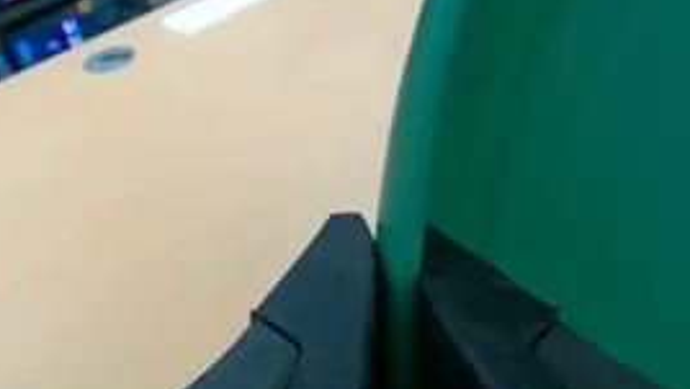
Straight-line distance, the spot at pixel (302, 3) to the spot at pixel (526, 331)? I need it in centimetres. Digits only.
117.8
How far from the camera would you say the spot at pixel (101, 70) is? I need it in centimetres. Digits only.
114.0
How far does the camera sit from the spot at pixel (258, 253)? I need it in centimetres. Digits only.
73.9
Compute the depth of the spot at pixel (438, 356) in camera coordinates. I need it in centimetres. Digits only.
7.7
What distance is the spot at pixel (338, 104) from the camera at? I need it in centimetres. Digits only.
94.2
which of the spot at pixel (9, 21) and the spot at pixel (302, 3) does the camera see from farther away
spot at pixel (9, 21)
